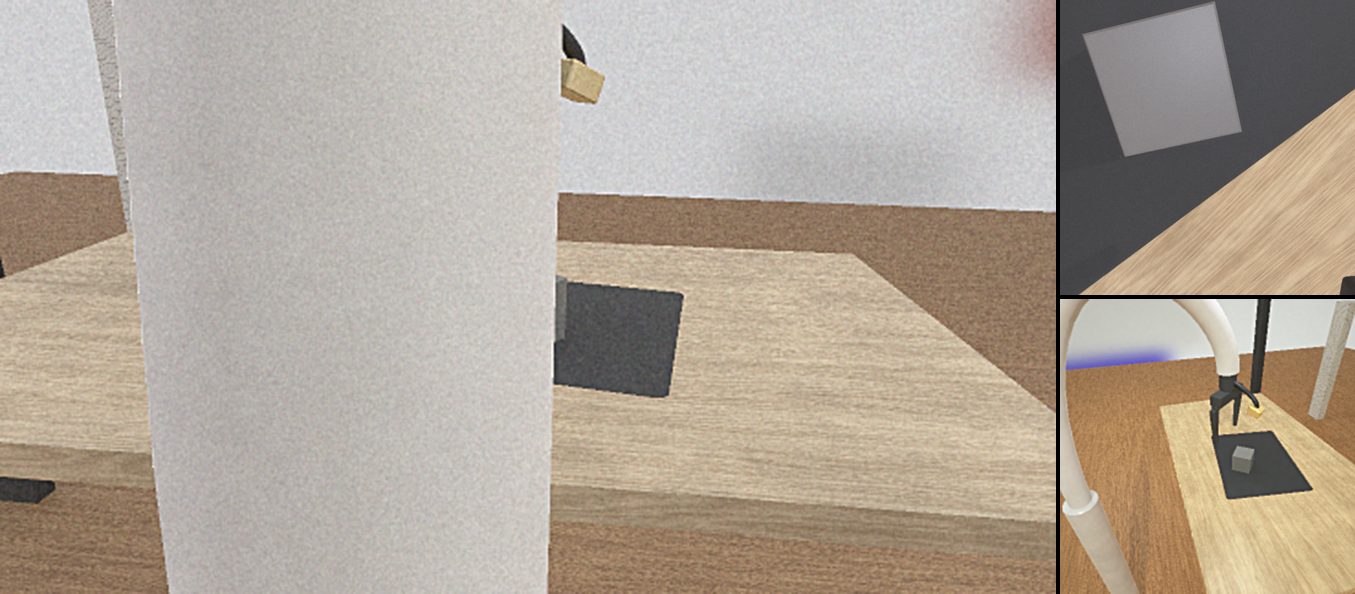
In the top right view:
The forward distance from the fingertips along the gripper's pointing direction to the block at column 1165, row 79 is 0.06 m.
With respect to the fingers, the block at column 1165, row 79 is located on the left.
